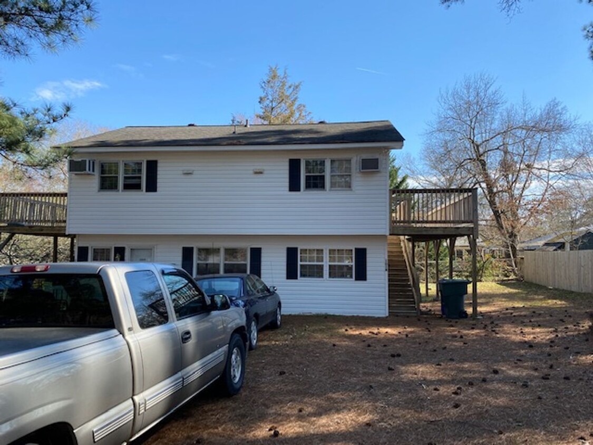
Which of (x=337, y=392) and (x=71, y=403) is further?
(x=337, y=392)

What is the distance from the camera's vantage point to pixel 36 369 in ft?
8.04

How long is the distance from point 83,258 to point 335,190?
8727 mm

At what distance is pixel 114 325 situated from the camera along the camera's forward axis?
338cm

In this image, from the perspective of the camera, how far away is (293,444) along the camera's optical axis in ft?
13.8

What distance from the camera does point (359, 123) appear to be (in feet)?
55.9

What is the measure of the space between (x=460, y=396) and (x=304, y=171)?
372 inches

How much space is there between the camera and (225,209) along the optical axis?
560 inches

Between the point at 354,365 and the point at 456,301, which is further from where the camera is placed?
the point at 456,301

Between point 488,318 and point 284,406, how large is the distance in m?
9.61

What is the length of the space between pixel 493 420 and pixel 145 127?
16.6m

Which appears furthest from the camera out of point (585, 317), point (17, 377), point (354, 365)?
point (585, 317)

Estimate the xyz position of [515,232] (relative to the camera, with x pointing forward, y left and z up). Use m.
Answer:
(25.77, -12.74, -0.57)

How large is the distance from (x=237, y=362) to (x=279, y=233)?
828 centimetres

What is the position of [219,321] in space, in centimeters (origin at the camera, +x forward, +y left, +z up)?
(514, 90, -115)

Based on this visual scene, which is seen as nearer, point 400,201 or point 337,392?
point 337,392

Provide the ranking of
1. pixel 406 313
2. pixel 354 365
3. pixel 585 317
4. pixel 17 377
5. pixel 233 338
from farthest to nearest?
pixel 406 313 > pixel 585 317 > pixel 354 365 > pixel 233 338 > pixel 17 377

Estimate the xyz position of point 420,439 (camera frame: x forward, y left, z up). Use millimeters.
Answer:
(4316, -1206, -2112)

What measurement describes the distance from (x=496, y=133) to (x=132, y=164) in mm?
20988

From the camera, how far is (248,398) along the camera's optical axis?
5.54 metres

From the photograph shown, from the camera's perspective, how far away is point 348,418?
16.0ft

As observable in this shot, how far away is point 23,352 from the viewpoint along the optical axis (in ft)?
8.03

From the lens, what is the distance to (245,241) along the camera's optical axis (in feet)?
47.5
